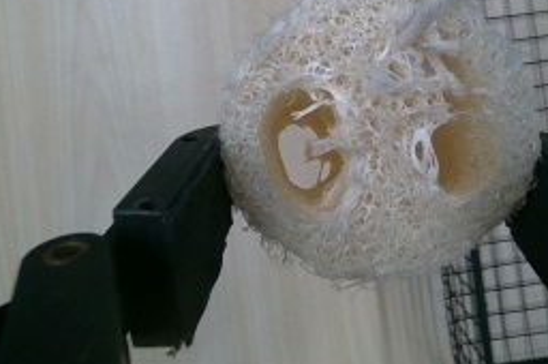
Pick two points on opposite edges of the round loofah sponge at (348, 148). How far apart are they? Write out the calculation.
Physical size ≈ 5.8 cm
Edge pixels: (247, 217), (508, 40)
Size in the image = √((508 - 247)² + (217 - 40)²) = 315 px
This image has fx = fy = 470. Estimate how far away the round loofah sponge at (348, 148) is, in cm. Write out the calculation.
Distance from the camera = focal length × physical size / size in the image = 470 × 5.8 / 315 = 8.7 cm
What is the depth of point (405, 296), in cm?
24.9
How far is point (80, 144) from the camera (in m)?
0.248
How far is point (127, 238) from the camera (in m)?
0.068
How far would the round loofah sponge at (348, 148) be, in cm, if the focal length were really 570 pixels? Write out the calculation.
Distance from the camera = focal length × physical size / size in the image = 570 × 5.8 / 315 = 10.5 cm
